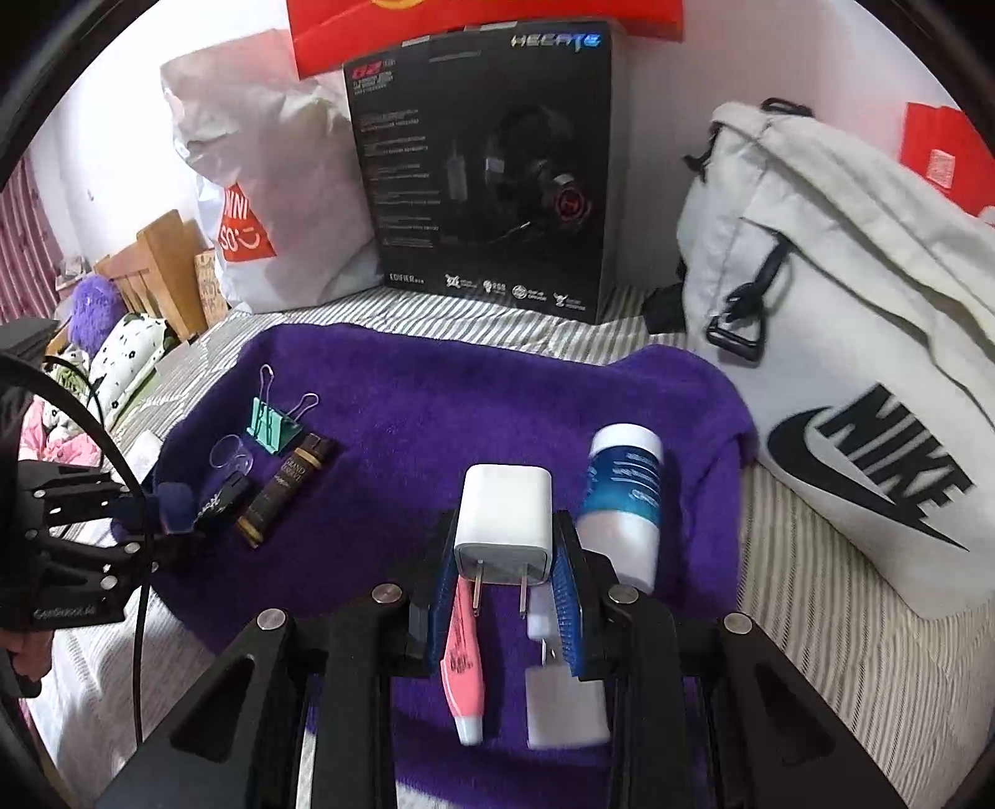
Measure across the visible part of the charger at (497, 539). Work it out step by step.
True size ≈ 2.7 cm
Edge pixels: (455, 537), (551, 543)
Size in pixels = √((551 - 455)² + (543 - 537)²) = 96 px
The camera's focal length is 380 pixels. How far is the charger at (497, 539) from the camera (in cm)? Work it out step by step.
Distance = focal length · true size / size in pixels = 380 · 2.7 / 96 = 10.7 cm
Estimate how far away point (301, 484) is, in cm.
19.5
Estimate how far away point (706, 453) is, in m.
0.171
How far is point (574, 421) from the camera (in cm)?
21.2
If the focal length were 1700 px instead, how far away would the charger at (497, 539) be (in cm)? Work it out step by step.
Distance = focal length · true size / size in pixels = 1700 · 2.7 / 96 = 47.8 cm
